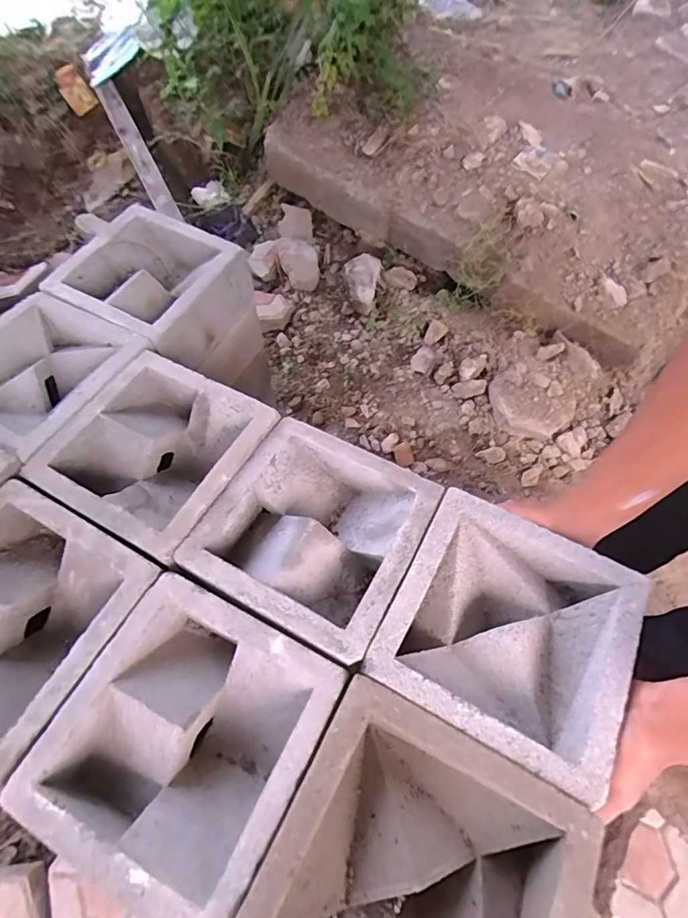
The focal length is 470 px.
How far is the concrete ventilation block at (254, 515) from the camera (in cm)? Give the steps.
Edges: (221, 494), (400, 583)
Physical span ≈ 20.7 cm
Span in pixels = √((400 - 221)² + (583 - 494)²) = 200 px
Distance from the camera = focal length · physical span / span in pixels = 470 · 20.7 / 200 = 48.6 cm
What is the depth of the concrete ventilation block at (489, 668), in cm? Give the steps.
Edges: (399, 588), (627, 700)
Physical span ≈ 23.6 cm
Span in pixels = √((627 - 399)² + (700 - 588)²) = 254 px
Distance from the camera = focal length · physical span / span in pixels = 470 · 23.6 / 254 = 43.7 cm
